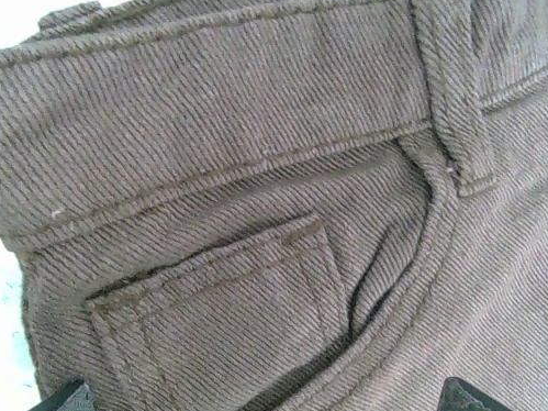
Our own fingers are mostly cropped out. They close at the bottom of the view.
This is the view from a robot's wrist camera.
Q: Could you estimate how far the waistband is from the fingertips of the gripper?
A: Approximately 0.069 meters.
